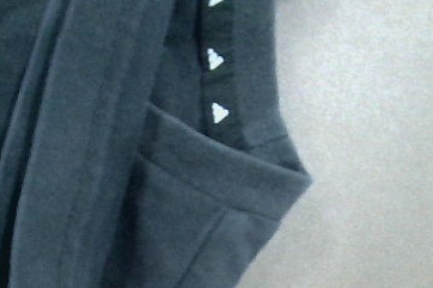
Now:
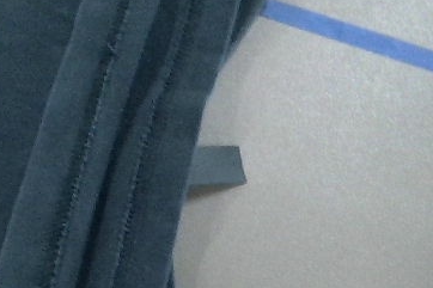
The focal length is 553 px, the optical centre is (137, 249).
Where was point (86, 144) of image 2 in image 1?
out of view
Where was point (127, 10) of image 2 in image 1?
out of view
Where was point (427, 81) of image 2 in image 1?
out of view
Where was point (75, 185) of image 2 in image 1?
out of view
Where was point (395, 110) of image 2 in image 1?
out of view
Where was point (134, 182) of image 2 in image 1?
out of view
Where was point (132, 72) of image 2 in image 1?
out of view
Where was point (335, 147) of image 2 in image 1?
out of view
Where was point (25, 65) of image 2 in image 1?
out of view
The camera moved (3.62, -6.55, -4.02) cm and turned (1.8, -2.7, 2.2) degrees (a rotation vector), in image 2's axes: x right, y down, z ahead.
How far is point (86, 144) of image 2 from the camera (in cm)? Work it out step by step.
Same point in image 1: out of view, so can't triangulate
Estimated depth ≈ 22.4 cm
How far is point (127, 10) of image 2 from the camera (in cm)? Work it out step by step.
Same point in image 1: out of view, so can't triangulate
Estimated depth ≈ 23.6 cm
